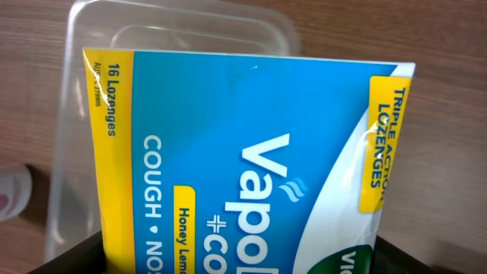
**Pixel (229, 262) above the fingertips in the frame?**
no

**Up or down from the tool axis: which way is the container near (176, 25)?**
up

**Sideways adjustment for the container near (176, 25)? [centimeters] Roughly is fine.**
left: 6

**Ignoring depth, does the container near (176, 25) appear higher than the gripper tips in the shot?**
yes

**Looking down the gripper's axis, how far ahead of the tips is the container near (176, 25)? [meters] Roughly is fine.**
0.18

